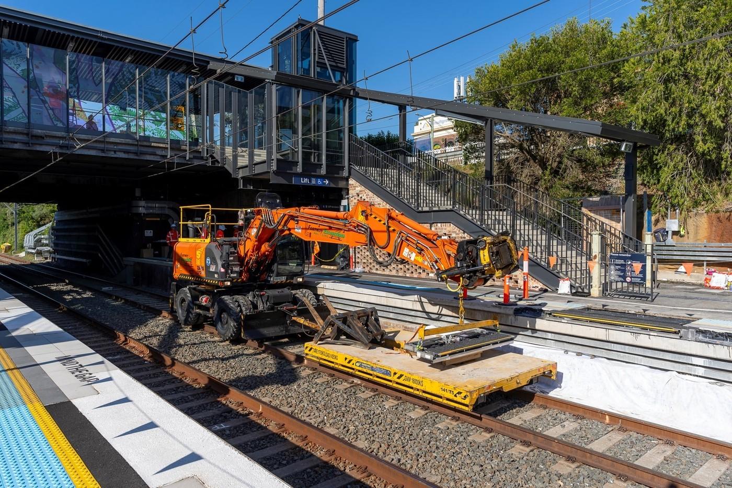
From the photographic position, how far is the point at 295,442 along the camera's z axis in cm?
616

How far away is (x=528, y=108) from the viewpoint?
22.9 meters

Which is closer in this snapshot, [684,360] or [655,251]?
[684,360]

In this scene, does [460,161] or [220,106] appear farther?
[460,161]

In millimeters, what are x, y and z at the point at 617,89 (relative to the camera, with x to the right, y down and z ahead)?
(11436, -7045, 22094)

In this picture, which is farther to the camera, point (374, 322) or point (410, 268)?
point (410, 268)

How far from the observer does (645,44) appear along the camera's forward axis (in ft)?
64.8

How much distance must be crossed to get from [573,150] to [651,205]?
176 inches

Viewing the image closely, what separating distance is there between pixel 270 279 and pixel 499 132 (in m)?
16.9

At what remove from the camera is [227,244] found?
11672mm

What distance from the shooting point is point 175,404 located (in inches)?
298

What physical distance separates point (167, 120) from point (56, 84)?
424cm

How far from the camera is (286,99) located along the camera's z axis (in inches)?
779

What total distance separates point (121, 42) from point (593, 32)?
837 inches

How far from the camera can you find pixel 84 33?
20.5m

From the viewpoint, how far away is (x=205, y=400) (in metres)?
7.64

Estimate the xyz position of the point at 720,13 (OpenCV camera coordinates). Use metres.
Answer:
(12.68, -8.25, 17.38)

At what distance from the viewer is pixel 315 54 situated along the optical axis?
2288 cm

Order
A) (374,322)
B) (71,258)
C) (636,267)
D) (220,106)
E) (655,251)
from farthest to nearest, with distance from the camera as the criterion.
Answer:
(71,258) → (220,106) → (655,251) → (636,267) → (374,322)

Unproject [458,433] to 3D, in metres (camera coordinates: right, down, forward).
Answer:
(1.21, 2.48, 6.34)

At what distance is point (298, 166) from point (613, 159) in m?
14.4

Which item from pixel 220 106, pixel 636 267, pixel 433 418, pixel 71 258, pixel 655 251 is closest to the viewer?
pixel 433 418

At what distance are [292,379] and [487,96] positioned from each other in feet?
65.2
